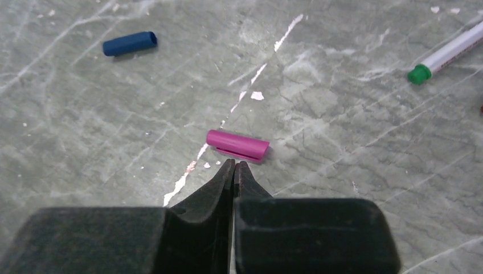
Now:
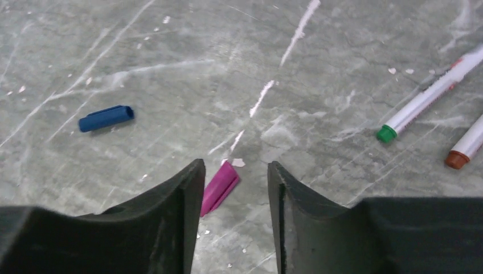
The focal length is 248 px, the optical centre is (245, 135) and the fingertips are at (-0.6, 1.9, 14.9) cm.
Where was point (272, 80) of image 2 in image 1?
[301, 14]
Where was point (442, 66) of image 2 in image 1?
out of view
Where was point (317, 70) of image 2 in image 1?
[351, 6]
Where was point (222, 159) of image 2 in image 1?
[241, 91]
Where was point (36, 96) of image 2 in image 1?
[64, 20]
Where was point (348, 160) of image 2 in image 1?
[373, 100]
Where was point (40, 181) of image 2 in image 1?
[62, 102]
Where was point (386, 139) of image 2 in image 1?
[418, 79]
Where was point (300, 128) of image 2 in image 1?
[325, 65]
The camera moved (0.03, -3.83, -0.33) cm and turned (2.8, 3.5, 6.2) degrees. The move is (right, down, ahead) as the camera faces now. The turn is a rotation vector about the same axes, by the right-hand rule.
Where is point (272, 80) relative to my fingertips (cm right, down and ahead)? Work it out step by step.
Same point in image 1: (301, 14)
Lens distortion: small
Corrected for the turn = (301, 14) rotated by (-2.8, -3.5, -6.2) degrees = (272, 25)
Disparity in y = 25 - 80 = -55 px
Pixels from centre = 25 - 135 = -110 px
Depth = (focal length × move down - pixels from centre × move ahead) / disparity = (248 × (-3.83) - (-110) × (-0.33)) / (-55) = (-949.84 - 36.3) / (-55) = -986.14 / (-55) = 17.9 cm
Right of the camera = (x - centre x) × depth / focal length = (272 - 245) × 17.9 / 248 = 1.9 cm
Down from the camera = (y - centre y) × depth / focal length = (80 - 135) × 17.9 / 248 = -4.0 cm
Offset = (right, down, depth) - fingertips = (1.9, -4.0, 17.9) - (-0.6, 1.9, 14.9) = (2.5, -5.9, 3.0) cm
Between the fingers? no
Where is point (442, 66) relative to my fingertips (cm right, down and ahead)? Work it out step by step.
Same point in image 1: out of view, so can't triangulate
Depth ≈ 16.0 cm
Right of the camera ≈ 12.9 cm
Down from the camera ≈ -4.5 cm
Offset = (right, down, depth) - fingertips = (12.9, -4.5, 16.0) - (-0.6, 1.9, 14.9) = (13.5, -6.4, 1.1) cm
Between the fingers? no
